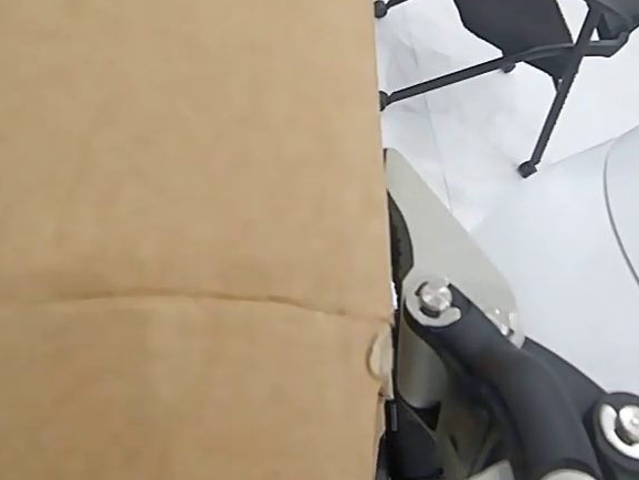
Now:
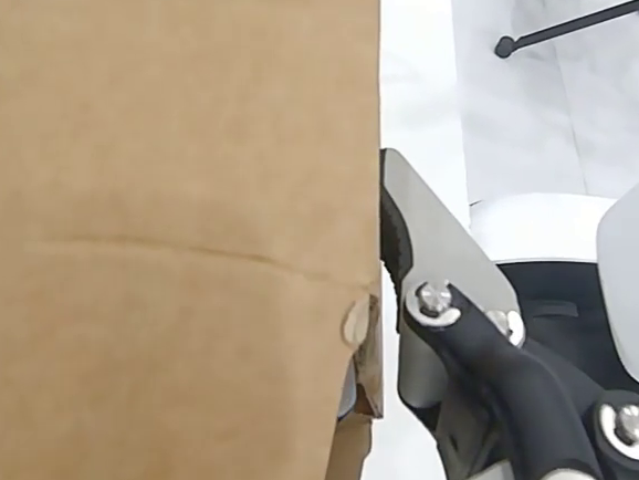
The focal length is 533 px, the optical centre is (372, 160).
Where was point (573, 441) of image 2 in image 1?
on the gripper
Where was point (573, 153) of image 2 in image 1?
[444, 200]
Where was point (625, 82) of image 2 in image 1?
[490, 133]
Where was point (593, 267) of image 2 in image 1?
hidden
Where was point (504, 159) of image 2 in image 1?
hidden
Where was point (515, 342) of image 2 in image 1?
on the gripper
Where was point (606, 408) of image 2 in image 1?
on the gripper
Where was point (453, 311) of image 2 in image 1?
on the gripper
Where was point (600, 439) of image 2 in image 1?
on the gripper
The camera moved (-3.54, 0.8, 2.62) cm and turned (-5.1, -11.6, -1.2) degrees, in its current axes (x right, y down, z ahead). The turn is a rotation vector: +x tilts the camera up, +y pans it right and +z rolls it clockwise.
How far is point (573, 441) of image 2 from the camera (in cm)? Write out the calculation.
In image 1: it moves with the camera, so can't triangulate
Depth by eye ≈ 6.5 cm
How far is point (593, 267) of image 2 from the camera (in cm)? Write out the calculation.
In image 1: hidden, so can't triangulate
Depth by eye ≈ 83.4 cm
